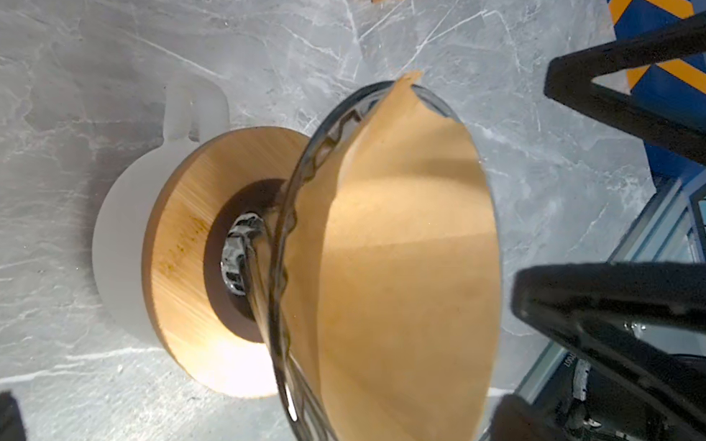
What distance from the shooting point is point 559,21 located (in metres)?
0.52

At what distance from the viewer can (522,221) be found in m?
0.49

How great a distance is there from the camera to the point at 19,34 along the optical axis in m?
0.20

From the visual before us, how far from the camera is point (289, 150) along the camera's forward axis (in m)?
0.20

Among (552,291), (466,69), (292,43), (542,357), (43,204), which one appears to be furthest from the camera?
(542,357)

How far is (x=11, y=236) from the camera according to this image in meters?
0.21

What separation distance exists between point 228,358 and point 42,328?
0.11 metres

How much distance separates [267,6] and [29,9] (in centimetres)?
14.1

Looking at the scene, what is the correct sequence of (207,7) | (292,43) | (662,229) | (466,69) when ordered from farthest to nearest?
1. (662,229)
2. (466,69)
3. (292,43)
4. (207,7)

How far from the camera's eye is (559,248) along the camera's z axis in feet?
1.76

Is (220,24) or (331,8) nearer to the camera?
(220,24)

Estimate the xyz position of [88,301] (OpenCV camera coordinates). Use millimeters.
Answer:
(-137, 40, 236)

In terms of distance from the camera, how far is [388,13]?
1.186 ft

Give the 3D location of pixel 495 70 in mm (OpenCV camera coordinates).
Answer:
(124, -129, 454)

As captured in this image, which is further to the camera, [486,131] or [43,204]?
[486,131]

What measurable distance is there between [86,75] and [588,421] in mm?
535

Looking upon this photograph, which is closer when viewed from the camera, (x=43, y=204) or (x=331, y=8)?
(x=43, y=204)

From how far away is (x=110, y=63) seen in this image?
0.23 meters

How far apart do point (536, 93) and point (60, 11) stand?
430mm

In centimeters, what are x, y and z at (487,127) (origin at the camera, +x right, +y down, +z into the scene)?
(11.4, -7.9, 45.0)

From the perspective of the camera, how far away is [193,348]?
0.17 meters

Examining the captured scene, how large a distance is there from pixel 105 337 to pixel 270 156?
13.8 cm

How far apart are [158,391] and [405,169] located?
0.661 feet
